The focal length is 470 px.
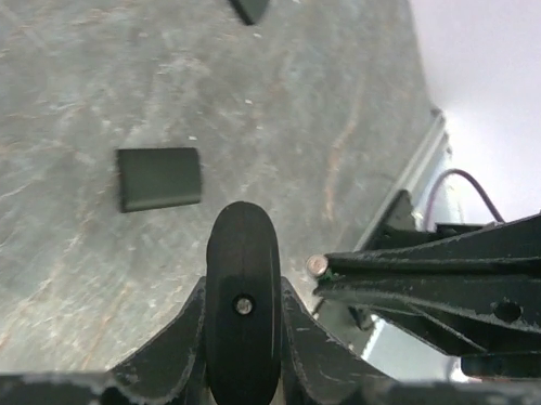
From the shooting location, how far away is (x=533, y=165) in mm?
750

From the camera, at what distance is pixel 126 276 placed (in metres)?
0.293

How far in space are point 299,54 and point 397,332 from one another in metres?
0.402

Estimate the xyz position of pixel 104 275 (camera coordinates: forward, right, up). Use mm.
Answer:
(280, -102, -45)

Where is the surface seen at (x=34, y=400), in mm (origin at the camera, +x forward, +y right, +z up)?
(32, -17, -14)

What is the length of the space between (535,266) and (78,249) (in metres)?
0.228

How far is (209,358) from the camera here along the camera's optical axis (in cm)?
9.1

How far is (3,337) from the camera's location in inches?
9.14

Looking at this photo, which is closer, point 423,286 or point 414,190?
point 423,286

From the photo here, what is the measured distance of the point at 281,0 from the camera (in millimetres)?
422

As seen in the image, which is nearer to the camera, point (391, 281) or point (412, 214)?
point (391, 281)

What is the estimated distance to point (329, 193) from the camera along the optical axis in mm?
495

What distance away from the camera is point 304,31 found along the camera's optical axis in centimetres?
45.3

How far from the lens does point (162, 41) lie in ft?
1.034

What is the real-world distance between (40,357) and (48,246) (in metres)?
0.062

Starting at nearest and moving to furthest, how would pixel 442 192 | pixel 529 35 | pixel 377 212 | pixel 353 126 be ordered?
1. pixel 353 126
2. pixel 377 212
3. pixel 529 35
4. pixel 442 192

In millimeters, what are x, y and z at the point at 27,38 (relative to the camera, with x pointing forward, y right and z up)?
(243, -127, 86)

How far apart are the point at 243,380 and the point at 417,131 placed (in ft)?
2.179

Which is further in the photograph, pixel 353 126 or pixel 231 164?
pixel 353 126

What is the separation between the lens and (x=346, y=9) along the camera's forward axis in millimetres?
518

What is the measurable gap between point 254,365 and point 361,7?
537 mm

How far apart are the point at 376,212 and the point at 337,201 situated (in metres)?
0.099

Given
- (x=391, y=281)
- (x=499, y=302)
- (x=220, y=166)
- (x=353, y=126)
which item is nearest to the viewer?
(x=499, y=302)
